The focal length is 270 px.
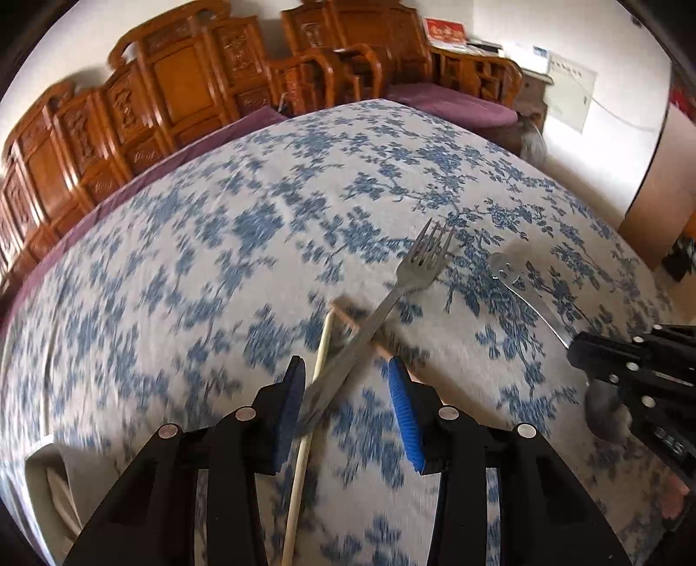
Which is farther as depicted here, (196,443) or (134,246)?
(134,246)

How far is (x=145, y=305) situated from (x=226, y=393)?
0.431 ft

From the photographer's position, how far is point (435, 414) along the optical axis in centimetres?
8.0

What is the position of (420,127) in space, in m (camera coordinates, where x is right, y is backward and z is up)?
(0.113, -0.345, 0.261)

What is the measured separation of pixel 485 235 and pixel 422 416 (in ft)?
0.59

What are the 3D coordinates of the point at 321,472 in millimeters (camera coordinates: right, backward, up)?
(-14, -119, -93)

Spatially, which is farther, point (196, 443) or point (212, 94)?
point (212, 94)

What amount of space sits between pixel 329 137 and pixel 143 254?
293mm

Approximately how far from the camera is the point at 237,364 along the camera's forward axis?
15.9 cm

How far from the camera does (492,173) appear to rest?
0.860 ft

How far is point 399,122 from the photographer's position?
0.36 meters

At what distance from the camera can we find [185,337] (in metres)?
0.17

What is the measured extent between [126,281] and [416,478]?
0.32 metres

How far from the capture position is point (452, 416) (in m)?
0.08

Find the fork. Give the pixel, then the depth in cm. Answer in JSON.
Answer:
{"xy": [392, 296], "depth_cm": 17.7}

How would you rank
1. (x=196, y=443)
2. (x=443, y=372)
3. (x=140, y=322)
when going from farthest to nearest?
(x=140, y=322) > (x=443, y=372) > (x=196, y=443)

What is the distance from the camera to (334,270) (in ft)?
0.64

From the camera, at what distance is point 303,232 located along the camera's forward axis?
22.2 cm
